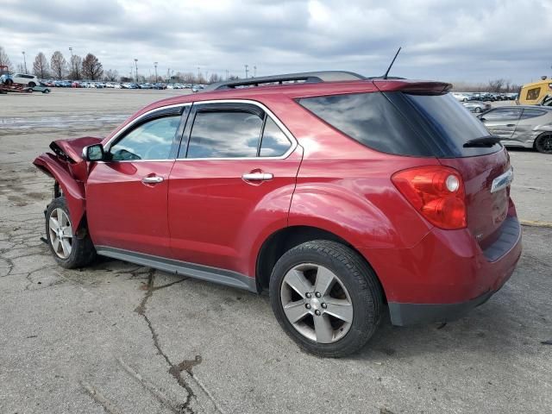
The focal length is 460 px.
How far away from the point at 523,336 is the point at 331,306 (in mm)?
1424

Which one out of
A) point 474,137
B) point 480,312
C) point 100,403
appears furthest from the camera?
point 480,312

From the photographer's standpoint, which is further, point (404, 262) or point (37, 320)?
point (37, 320)

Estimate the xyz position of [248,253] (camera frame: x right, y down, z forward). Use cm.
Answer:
(-19, 32, 315)

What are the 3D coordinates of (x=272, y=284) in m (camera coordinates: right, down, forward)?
(-0.02, 0.51, 3.04)

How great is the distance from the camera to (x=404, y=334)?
322 cm

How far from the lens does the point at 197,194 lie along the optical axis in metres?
3.33

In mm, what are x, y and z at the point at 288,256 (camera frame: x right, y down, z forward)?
(80, 315, 2928)

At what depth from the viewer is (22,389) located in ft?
8.57

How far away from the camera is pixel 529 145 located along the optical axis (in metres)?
14.2

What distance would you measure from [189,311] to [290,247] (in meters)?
1.01

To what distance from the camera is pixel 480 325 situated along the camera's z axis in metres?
3.32

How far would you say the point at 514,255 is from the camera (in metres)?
2.96

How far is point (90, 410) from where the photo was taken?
8.01ft

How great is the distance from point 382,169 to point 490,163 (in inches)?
31.2

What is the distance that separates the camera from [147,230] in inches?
148

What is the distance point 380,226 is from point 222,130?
1423 mm

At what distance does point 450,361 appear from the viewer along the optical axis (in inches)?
113

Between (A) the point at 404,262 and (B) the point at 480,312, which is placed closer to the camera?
(A) the point at 404,262

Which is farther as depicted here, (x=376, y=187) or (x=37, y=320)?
(x=37, y=320)

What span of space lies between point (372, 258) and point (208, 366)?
1.20 metres

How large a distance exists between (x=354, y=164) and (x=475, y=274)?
0.91 metres

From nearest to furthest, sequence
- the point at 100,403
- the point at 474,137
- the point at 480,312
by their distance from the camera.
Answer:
the point at 100,403, the point at 474,137, the point at 480,312
